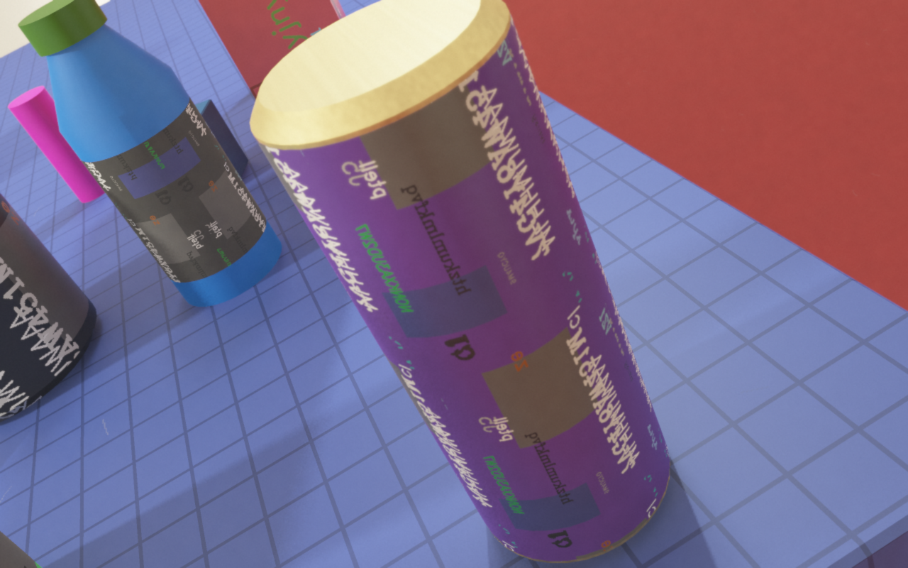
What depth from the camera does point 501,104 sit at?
14.8 cm

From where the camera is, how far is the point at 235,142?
0.493m

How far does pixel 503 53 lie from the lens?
0.485 feet

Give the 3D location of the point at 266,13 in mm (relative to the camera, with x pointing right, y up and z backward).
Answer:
(-90, 130, -410)

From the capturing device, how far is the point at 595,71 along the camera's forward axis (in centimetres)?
219.8

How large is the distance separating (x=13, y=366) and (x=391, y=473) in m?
0.199

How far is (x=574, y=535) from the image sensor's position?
20.4 cm

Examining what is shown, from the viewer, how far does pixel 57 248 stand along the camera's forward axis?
1.684ft

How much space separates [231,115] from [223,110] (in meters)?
0.019

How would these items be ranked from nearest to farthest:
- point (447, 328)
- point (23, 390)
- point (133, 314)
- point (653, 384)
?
point (447, 328)
point (653, 384)
point (23, 390)
point (133, 314)

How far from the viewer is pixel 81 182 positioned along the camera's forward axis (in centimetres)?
54.7

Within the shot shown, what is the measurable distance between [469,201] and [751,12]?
86.67 inches

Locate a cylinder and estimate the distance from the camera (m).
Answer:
(52, 143), 0.530 m

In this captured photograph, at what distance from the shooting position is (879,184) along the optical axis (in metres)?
1.461

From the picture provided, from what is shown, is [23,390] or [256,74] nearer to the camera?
[23,390]

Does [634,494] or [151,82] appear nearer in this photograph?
[634,494]

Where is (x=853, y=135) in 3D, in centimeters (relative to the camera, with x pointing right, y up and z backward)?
(74.2, 27.5, -159.1)

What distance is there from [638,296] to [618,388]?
9.6cm
